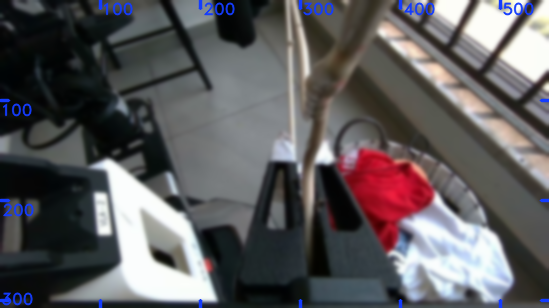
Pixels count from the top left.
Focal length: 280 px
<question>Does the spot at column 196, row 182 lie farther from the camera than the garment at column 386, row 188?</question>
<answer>yes</answer>
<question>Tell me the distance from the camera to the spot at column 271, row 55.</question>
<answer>1358 mm</answer>
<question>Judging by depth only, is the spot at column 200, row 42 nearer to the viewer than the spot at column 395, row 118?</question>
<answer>no</answer>
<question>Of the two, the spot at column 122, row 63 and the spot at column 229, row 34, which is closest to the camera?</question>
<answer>the spot at column 229, row 34</answer>
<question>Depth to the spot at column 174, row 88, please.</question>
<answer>1312 mm</answer>
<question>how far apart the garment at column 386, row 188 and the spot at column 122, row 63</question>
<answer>1447 mm</answer>
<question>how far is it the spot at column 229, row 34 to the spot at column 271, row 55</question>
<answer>746 mm</answer>
